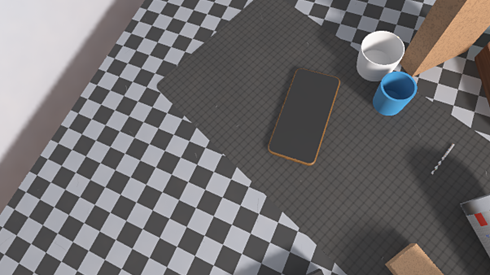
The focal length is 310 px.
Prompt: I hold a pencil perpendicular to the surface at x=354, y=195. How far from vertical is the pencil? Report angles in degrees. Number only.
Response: 0

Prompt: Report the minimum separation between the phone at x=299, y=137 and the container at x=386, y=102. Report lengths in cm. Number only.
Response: 5.5

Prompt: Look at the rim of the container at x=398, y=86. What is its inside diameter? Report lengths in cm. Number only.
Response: 4.2

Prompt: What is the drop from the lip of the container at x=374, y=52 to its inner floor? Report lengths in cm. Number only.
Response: 4.3

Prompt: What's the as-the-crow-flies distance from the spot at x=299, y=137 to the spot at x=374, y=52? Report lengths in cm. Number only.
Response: 19.2

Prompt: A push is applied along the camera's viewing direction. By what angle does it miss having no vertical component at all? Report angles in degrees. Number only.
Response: 69

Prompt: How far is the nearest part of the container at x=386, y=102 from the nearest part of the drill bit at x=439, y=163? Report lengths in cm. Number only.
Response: 8.3

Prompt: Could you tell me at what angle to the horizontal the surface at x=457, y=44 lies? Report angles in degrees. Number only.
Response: 90

